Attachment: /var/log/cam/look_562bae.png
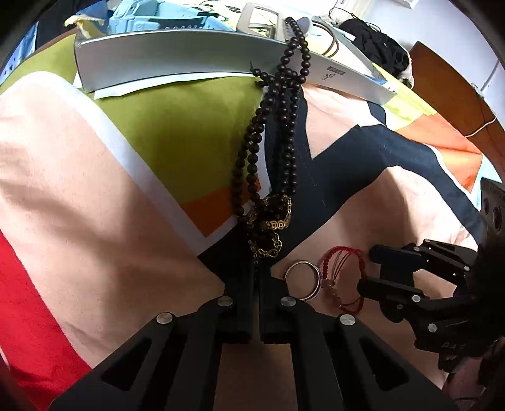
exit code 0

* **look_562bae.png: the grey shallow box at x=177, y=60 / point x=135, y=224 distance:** 9 centimetres
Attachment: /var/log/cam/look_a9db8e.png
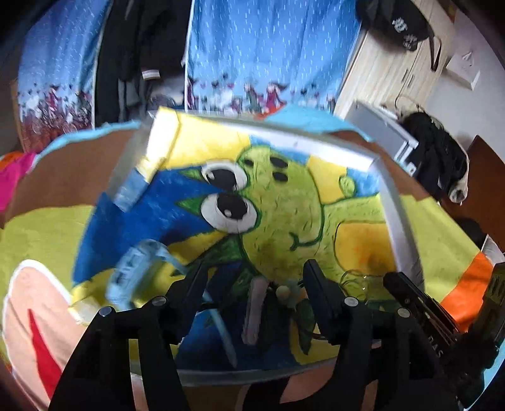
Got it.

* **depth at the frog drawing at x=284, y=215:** 20 centimetres
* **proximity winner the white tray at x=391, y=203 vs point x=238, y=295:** point x=238, y=295
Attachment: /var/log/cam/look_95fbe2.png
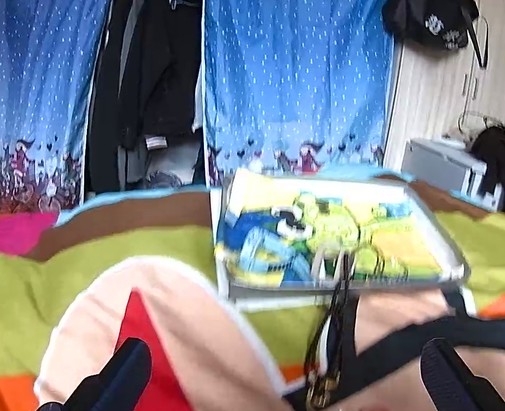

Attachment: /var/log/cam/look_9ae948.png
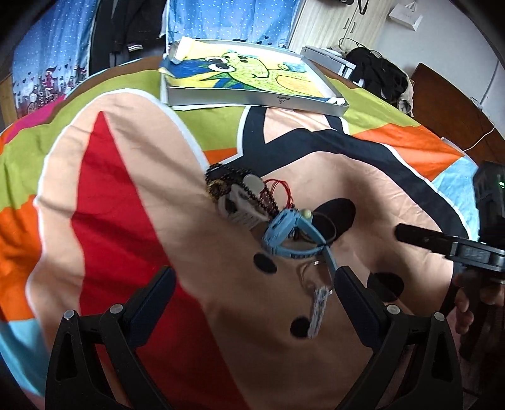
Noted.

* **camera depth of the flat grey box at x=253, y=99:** 27 centimetres
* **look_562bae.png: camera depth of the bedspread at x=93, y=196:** 7 centimetres
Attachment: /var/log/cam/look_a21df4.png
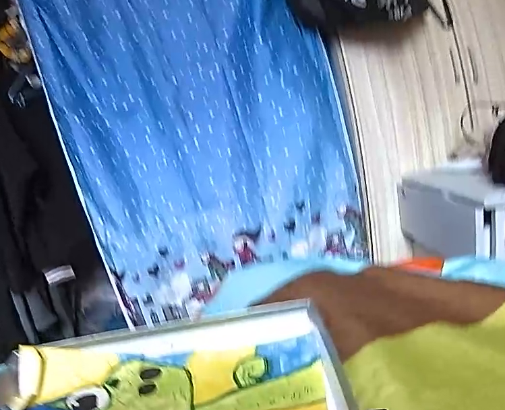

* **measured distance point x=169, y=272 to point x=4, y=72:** 73 centimetres
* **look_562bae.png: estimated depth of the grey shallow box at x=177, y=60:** 8 centimetres
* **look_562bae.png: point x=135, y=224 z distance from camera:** 8 centimetres
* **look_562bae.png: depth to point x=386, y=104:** 22 centimetres
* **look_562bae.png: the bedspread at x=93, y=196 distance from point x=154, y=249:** 4 centimetres
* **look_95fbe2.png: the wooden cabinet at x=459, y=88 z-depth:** 113 centimetres
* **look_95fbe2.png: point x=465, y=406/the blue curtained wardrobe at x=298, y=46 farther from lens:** the blue curtained wardrobe at x=298, y=46
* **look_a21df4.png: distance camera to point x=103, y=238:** 94 centimetres
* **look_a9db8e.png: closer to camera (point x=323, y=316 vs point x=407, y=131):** point x=323, y=316
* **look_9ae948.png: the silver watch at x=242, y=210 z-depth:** 21 centimetres
